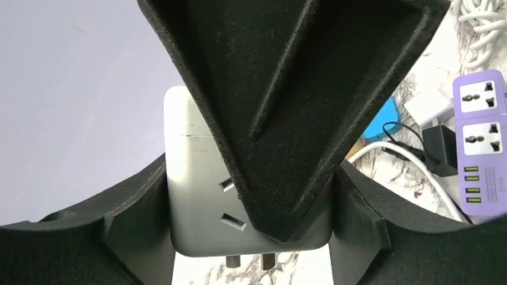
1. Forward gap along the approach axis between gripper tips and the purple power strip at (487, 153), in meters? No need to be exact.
0.10 meters.
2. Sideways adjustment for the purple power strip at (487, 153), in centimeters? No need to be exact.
Right by 23 centimeters.
